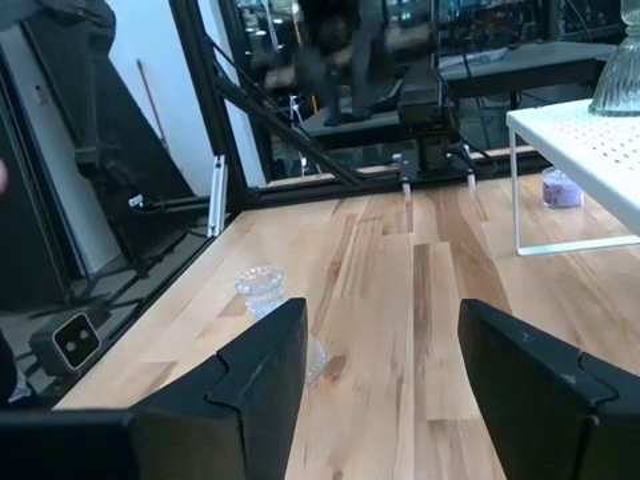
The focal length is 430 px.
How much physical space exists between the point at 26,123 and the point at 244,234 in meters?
2.600

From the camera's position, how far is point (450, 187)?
2.338 feet

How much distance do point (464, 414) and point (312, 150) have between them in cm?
59.1

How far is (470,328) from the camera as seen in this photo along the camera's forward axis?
0.096m

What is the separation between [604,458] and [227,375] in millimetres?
54

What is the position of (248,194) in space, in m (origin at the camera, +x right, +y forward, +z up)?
(-0.132, 0.829, 0.086)

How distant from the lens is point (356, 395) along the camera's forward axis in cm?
33.0

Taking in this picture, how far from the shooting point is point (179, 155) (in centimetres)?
376.3

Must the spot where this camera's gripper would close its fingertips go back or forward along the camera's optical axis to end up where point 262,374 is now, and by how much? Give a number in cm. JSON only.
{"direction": "back", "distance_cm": 3.9}

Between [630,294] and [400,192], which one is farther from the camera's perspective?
[400,192]

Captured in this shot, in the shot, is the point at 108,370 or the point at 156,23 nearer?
the point at 108,370

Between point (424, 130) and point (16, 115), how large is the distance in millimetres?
2762

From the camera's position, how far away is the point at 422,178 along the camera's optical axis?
2.370ft

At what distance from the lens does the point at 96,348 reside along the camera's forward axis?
1.487 ft

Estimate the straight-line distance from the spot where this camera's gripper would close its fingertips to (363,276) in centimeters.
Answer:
39.1

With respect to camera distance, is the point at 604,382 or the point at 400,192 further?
the point at 400,192

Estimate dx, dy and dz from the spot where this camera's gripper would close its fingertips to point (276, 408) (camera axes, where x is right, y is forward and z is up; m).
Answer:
(-0.026, -0.032, -0.010)

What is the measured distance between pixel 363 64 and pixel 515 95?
29.08 inches

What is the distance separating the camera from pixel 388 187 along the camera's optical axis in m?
0.754

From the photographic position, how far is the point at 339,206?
744 mm

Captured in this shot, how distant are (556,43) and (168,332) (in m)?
1.263

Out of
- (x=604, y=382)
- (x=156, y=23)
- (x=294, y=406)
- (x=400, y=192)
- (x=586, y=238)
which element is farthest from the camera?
(x=156, y=23)

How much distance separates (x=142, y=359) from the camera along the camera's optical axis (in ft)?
1.435

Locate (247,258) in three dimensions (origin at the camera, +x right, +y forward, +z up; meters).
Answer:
(-0.101, 0.621, -0.025)

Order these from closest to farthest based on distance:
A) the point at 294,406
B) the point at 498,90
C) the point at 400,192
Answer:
the point at 294,406, the point at 400,192, the point at 498,90

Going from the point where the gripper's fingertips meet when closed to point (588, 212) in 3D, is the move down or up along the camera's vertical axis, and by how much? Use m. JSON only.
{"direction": "up", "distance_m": 0.054}

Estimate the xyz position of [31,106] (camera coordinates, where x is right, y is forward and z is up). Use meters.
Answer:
(-1.715, 2.691, 0.798)
